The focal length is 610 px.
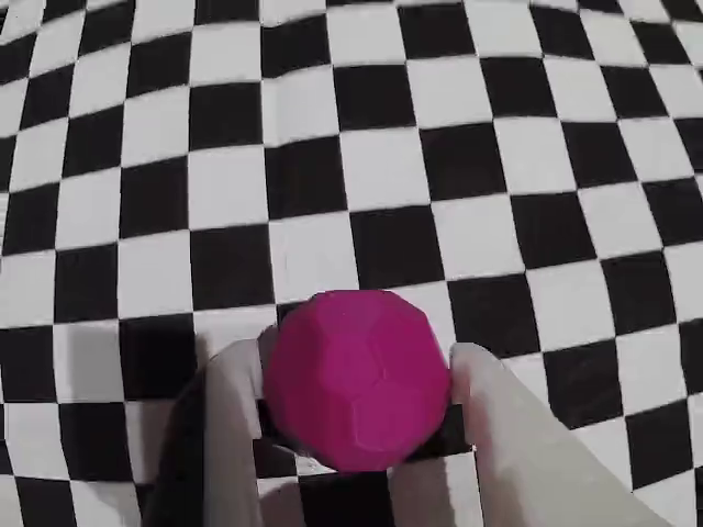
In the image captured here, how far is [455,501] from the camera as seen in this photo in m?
0.125

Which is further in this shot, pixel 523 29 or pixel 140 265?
pixel 523 29

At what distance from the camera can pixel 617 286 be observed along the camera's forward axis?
0.142m

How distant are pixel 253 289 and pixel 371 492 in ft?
0.176

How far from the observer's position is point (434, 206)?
145 millimetres

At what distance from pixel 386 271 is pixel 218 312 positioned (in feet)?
0.132

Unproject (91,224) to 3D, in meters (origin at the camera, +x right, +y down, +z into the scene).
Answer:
(-0.078, -0.009, 0.137)

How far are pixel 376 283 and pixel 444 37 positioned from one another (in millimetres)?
73

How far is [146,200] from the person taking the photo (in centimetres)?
14.0

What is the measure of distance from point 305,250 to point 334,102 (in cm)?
4.0

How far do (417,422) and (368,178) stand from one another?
6.2cm

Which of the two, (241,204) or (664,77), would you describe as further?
(664,77)

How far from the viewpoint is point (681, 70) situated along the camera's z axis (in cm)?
16.7

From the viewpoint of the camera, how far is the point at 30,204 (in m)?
0.138

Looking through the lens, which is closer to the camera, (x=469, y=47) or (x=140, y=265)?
(x=140, y=265)

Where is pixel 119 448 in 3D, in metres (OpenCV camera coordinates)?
(-0.065, 0.045, 0.121)

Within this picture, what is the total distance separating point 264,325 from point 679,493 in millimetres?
114

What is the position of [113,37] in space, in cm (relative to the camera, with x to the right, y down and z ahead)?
(-8.6, -6.8, 15.3)

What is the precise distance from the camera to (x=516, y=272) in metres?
0.142

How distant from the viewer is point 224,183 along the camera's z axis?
0.467 feet

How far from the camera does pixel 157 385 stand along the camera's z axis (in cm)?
12.7
